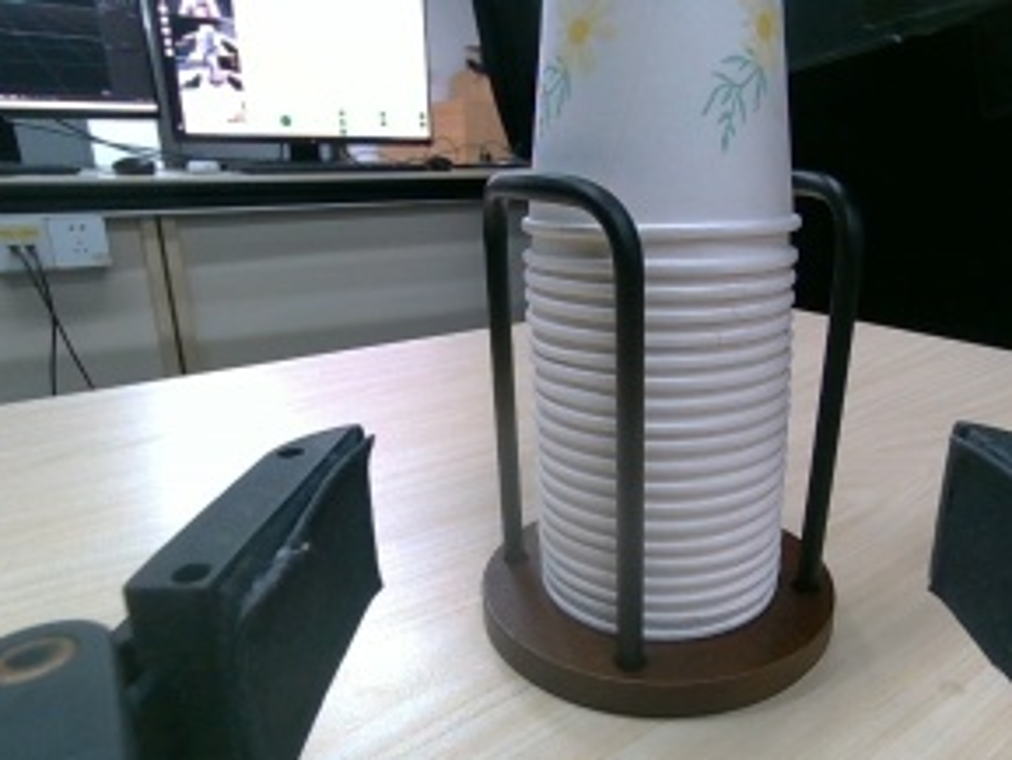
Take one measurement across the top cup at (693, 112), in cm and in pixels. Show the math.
True size ≈ 5.9 cm
Edges: (537, 112), (786, 112)
Size in pixels = 786 - 537 = 249 px
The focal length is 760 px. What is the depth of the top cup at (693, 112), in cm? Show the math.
Depth = focal length × true size / size in pixels = 760 × 5.9 / 249 = 18.0 cm
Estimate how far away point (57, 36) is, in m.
1.490
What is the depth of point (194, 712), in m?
0.062
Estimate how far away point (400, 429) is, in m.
0.391
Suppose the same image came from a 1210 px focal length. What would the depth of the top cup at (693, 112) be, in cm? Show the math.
Depth = focal length × true size / size in pixels = 1210 × 5.9 / 249 = 28.7 cm
